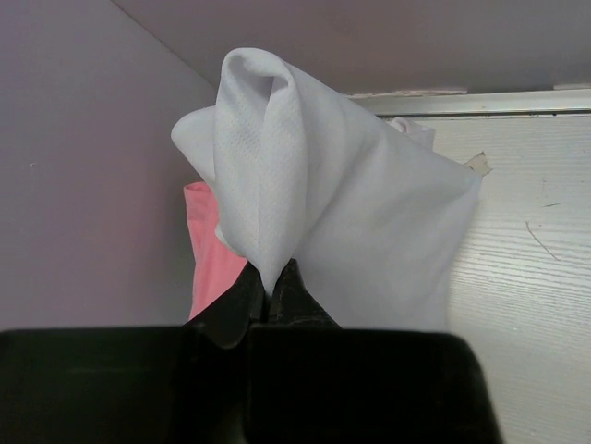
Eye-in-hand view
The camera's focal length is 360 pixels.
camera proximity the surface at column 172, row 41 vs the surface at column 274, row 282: The surface at column 274, row 282.
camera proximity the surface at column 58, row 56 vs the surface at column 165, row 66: The surface at column 58, row 56.
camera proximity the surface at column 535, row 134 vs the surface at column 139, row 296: The surface at column 535, row 134.
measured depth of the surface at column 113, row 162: 35.7 cm.
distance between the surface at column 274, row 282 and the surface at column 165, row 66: 37.2 cm.
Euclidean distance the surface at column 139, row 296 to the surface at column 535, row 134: 43.1 cm.
